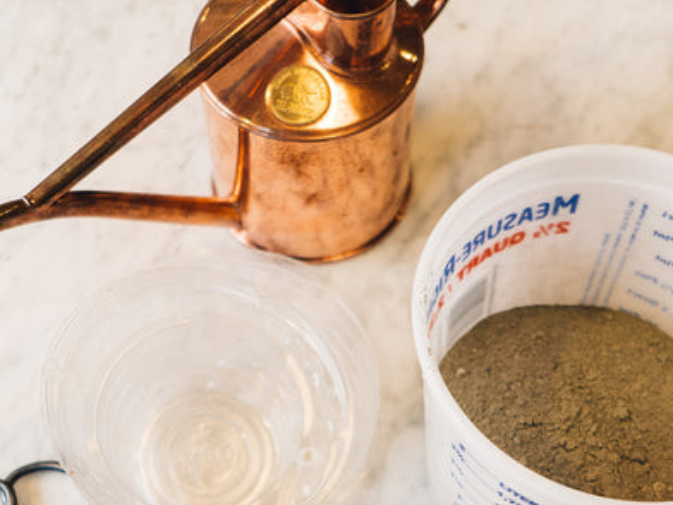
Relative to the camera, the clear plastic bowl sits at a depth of 69.5 cm.
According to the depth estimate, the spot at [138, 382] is 68.8 cm from the camera.
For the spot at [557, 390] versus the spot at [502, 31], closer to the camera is the spot at [557, 390].
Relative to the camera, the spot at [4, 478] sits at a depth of 67.8 cm.
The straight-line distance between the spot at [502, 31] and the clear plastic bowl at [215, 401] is 24.4 cm.
